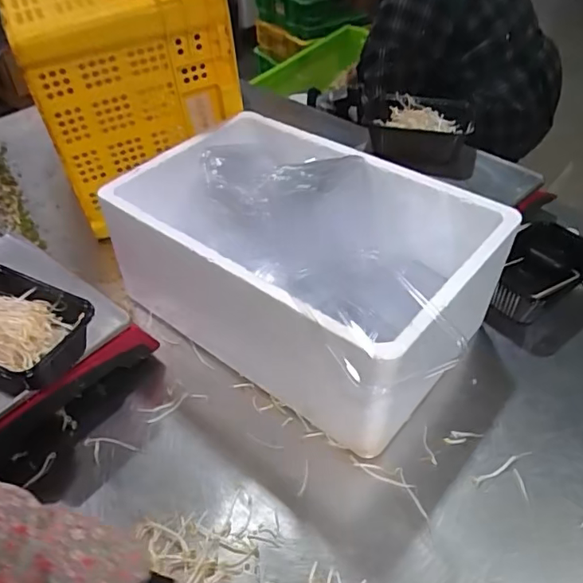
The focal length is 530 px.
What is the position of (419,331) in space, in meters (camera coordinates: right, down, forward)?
(0.126, 0.040, 0.526)

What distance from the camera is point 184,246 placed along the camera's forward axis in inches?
24.97

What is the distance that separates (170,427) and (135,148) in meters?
0.47

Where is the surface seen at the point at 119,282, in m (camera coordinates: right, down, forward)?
(-0.291, -0.015, 0.875)

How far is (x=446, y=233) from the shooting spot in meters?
0.74

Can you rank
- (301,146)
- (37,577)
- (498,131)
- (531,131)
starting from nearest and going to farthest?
(37,577)
(301,146)
(498,131)
(531,131)

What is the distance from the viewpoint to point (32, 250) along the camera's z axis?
745mm

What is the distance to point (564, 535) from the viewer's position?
579 mm

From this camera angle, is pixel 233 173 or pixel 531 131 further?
pixel 531 131

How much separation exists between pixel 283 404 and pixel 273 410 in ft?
0.05

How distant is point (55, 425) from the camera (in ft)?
2.22

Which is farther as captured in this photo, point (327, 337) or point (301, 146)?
point (301, 146)

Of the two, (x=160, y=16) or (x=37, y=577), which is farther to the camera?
(x=160, y=16)

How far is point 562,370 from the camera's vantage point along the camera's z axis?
755mm

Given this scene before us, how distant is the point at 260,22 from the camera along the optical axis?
2125 millimetres

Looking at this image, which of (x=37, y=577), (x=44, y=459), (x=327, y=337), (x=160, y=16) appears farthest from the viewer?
(x=160, y=16)

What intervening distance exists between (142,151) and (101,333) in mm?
376

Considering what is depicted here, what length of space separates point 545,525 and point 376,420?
0.22 meters

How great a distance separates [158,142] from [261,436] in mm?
521

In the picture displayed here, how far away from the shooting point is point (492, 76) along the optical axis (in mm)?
1350

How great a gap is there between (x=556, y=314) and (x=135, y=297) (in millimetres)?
650

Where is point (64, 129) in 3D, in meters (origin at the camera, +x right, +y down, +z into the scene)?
(-0.351, -0.249, 0.808)

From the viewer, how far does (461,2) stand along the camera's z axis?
127.6cm
